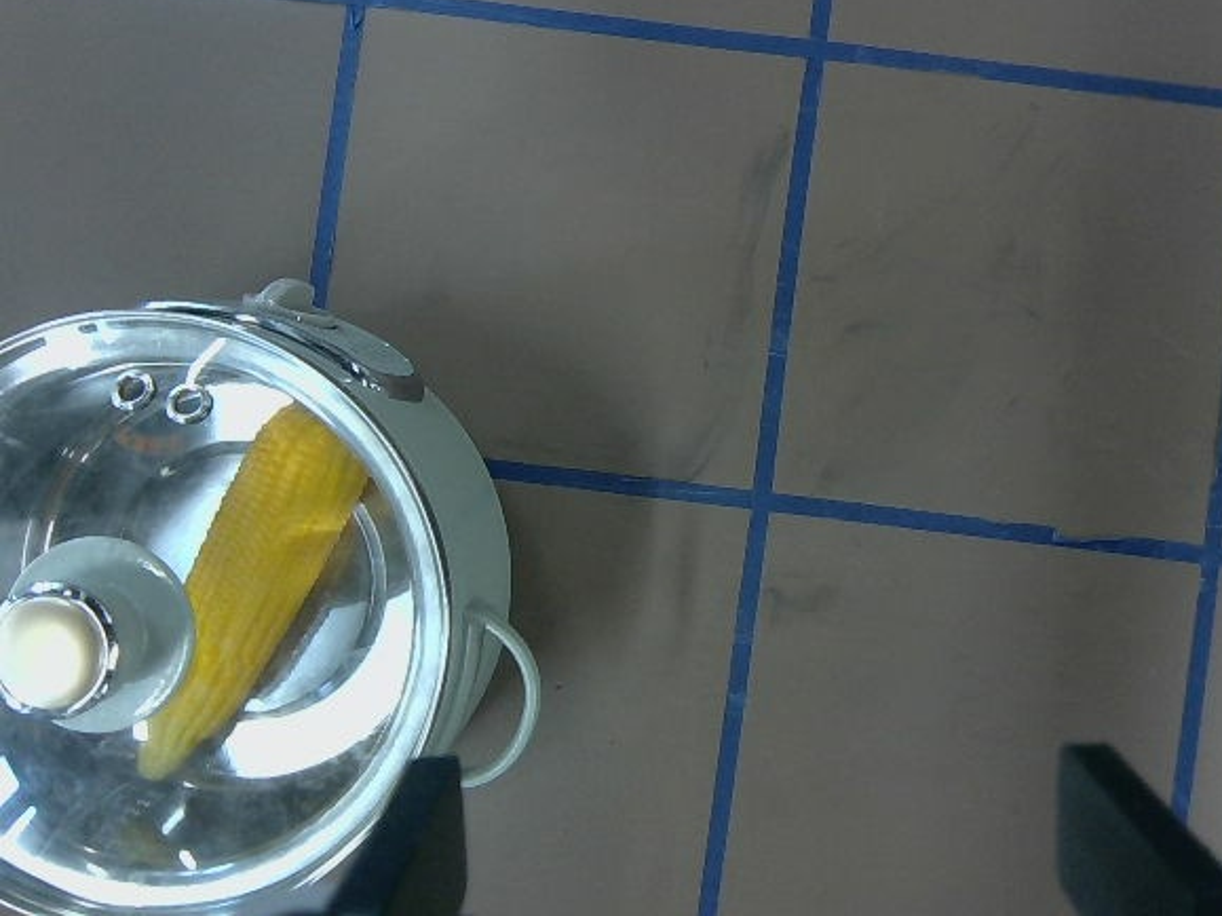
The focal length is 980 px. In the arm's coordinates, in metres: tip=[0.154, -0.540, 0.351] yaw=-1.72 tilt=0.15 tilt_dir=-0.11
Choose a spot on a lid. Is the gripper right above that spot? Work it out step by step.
Lid: pixel (165, 509)
Spot straight below the gripper: (711, 560)
Gap right in the picture ≈ -0.263 m
Gap up in the picture ≈ 0.032 m
Picture right, in the arm's axes = (cos(yaw), sin(yaw)) = (cos(-1.72), sin(-1.72)) = (-0.149, -0.989)
Picture up, in the arm's axes = (-sin(yaw), cos(yaw)) = (0.989, -0.149)
Move = gap right × picture right + gap up × picture up = -0.263 × (-0.149, -0.989) + 0.032 × (0.989, -0.149) = (0.071, 0.255) m
Target = tip + move = (0.154, -0.540) + (0.071, 0.255) = (0.225, -0.285) m
Length of the move = √(0.071² + 0.255²) = 0.265 m
Lined up (within 0.02 m)? 0.265 ≥ 0.02, so no
